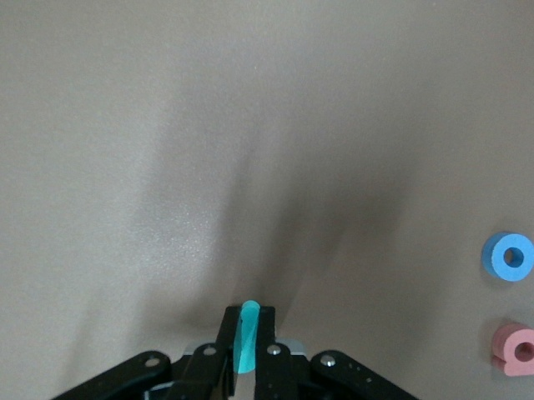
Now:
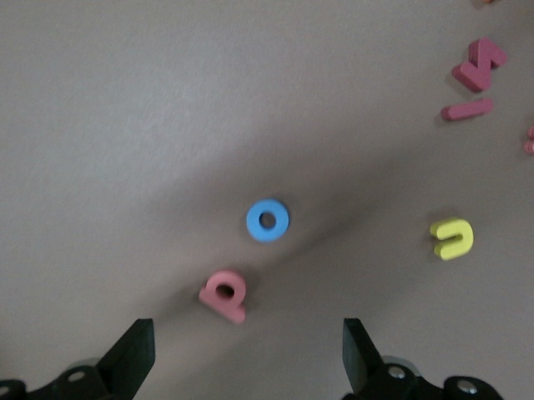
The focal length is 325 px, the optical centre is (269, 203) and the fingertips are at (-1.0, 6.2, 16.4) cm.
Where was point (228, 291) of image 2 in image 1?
[527, 349]
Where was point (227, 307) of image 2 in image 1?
out of view
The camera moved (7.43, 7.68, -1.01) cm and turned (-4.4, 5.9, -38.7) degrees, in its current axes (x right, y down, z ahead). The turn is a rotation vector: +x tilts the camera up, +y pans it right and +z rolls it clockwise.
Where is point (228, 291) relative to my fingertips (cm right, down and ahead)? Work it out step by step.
In image 1: (527, 349)
Lens distortion: small
With the camera's turn undone = (527, 349) rotated by (4.4, -5.9, 38.7) degrees = (347, 420)
Parallax in y = 420 - 291 = 129 px
Pixels from centre = 420 - 203 = 217 px
Depth = (focal length * move down - pixels from centre * move ahead) / parallax = (325 * 7.68 - 217 * (-1.01)) / 129 = (2496 - (-219.17)) / 129 = 2715.17 / 129 = 21.0 cm
Right of the camera = (x - centre x) * depth / focal length = (228 - 269) * 21.0 / 325 = -2.6 cm
Down from the camera = (y - centre y) * depth / focal length = (291 - 203) * 21.0 / 325 = 5.7 cm
Offset = (right, down, depth) - fingertips = (-2.6, 5.7, 21.0) - (-1.0, 6.2, 16.4) = (-1.6, -0.5, 4.6) cm
Would closing now pinch that exact spot? no
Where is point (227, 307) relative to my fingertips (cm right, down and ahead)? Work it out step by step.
In image 1: out of view, so can't triangulate
Depth ~ 19.8 cm
Right of the camera = (x - centre x) * depth / focal length = (227 - 269) * 19.8 / 325 = -2.6 cm
Down from the camera = (y - centre y) * depth / focal length = (307 - 203) * 19.8 / 325 = 6.3 cm
Offset = (right, down, depth) - fingertips = (-2.6, 6.3, 19.8) - (-1.0, 6.2, 16.4) = (-1.6, 0.1, 3.4) cm
Would closing now pinch that exact spot? no
